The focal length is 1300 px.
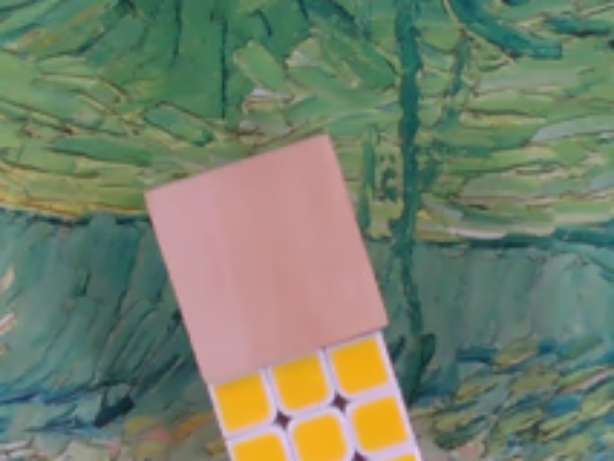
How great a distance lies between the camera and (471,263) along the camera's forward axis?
1.484 feet

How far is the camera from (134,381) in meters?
0.452

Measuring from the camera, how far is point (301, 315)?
394 millimetres

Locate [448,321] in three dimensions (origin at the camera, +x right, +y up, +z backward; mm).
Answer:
(49, -31, -454)

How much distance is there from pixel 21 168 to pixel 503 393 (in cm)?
18.4

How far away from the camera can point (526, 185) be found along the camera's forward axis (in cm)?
45.0

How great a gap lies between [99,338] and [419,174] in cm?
12.4

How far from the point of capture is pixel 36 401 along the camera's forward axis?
17.79 inches

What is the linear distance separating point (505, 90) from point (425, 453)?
0.129 m

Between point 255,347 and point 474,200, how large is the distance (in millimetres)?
103

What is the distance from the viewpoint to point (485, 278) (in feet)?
1.486

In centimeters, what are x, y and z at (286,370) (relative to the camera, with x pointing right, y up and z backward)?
(-0.6, -4.2, -39.8)

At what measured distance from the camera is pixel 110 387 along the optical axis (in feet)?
1.482

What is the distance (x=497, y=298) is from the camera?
453mm

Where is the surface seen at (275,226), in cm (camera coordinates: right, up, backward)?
(-1.0, 0.1, -39.1)

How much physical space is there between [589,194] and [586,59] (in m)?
0.047

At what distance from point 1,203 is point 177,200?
0.087 meters

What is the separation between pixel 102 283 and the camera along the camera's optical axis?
1.478 ft
